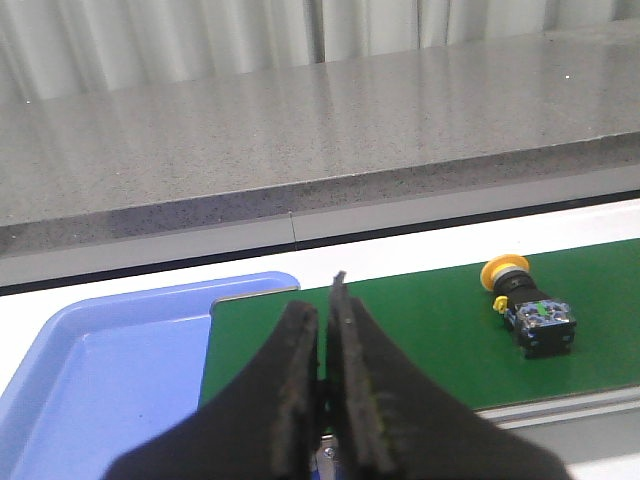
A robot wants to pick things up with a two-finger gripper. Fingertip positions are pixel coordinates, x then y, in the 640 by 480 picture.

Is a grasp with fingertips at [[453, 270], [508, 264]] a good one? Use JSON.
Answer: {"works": false, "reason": "finger_hits_object"}

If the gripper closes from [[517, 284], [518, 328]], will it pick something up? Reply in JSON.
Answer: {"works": false, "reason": "too_narrow"}

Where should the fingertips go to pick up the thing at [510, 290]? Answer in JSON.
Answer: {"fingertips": [[479, 319], [582, 313]]}

